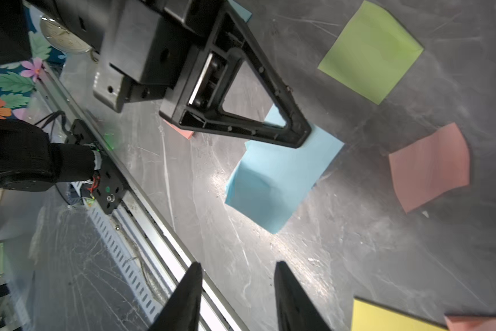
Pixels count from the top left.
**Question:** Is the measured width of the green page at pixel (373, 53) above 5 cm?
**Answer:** Yes.

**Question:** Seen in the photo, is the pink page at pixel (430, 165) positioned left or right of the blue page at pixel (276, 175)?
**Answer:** Right.

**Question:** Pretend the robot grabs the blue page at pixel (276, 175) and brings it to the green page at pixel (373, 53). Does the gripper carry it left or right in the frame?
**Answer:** Right.

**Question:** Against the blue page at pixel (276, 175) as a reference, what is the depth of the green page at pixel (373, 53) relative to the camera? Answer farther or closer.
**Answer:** Farther.

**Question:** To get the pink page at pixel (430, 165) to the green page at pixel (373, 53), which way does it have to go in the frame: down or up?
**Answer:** Up.

